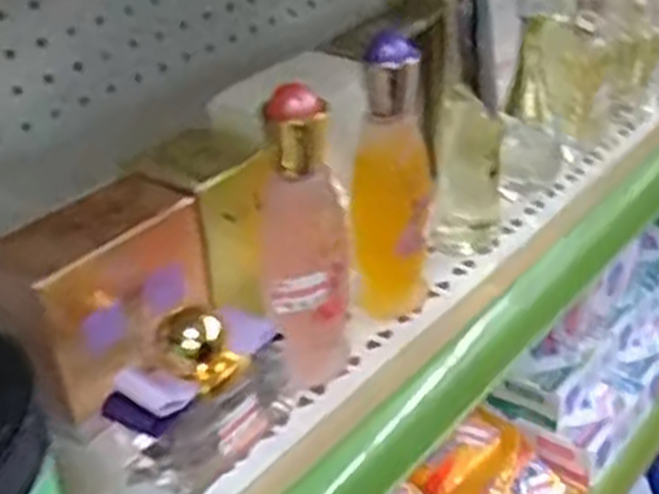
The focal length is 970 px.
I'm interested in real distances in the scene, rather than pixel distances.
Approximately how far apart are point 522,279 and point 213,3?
0.417m

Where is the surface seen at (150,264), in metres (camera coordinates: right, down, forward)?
(-0.078, 0.008, 0.425)

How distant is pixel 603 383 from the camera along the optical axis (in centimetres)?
78.9

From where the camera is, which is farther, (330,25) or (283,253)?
(330,25)

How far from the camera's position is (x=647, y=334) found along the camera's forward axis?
34.24 inches

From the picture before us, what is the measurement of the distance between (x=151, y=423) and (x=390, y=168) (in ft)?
0.539

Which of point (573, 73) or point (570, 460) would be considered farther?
point (570, 460)

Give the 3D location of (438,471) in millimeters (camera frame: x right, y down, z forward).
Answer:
(81, 167, 710)

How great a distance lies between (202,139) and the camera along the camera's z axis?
457 mm

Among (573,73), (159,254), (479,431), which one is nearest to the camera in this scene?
(159,254)

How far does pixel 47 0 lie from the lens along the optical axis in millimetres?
660

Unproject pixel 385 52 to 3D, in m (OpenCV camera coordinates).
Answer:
(0.024, -0.082, 0.419)

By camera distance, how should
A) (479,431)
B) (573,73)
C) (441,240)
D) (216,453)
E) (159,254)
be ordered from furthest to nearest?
(479,431) > (573,73) > (441,240) > (159,254) > (216,453)

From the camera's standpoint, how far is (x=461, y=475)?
2.329 feet

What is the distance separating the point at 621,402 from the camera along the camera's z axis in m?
0.796

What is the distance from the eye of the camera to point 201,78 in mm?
812

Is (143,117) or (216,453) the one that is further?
(143,117)

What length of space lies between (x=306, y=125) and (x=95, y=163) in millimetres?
395

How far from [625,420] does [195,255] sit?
1.657ft

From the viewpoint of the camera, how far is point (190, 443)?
1.207 ft

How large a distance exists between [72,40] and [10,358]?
1.437ft

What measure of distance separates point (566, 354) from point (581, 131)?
0.837ft

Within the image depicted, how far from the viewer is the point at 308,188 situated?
38.8 cm
